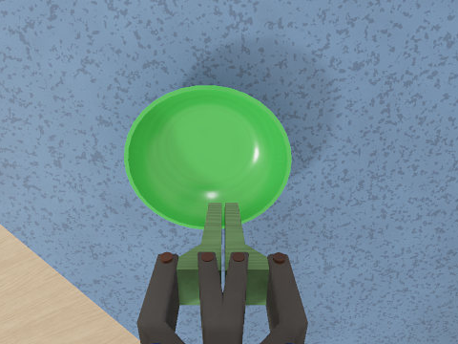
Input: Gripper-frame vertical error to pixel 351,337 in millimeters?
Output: down: 299
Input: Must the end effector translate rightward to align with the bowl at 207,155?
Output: No
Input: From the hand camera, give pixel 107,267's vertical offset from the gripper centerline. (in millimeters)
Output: down: 172
